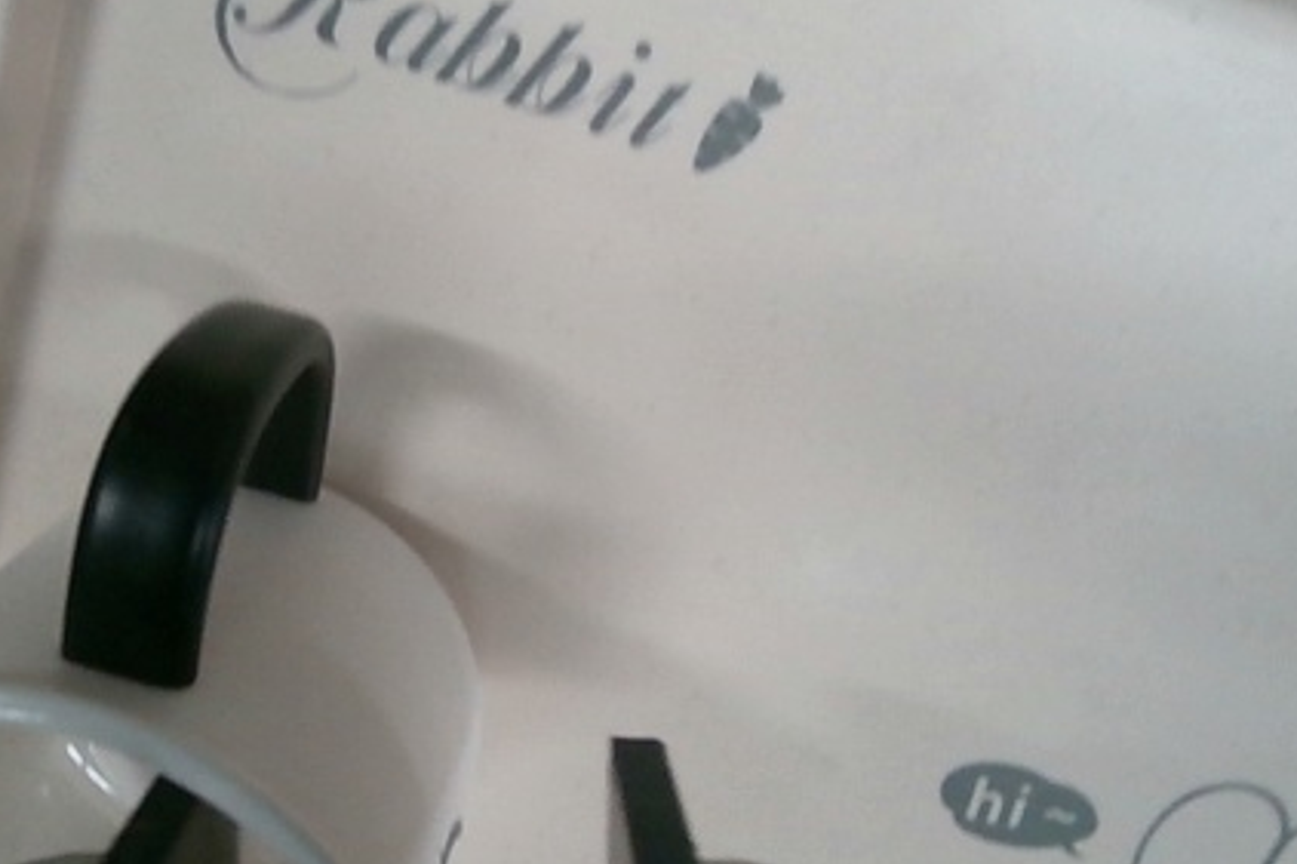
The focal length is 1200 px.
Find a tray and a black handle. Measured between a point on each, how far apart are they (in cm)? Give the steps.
Tray: pixel (883, 262), depth ~ 18.4 cm
Black handle: pixel (225, 410), depth ~ 12.8 cm
Gap across the image ~ 9.2 cm
Depth gap = 18.4 - 12.8 = 5.6 cm
Total distance = sqrt(gap across the image**2 + depth gap**2) = sqrt(9.2**2 + 5.6**2) = 10.8 cm
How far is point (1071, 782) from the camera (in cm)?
20.6
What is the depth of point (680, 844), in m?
0.131
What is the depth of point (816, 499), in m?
0.196
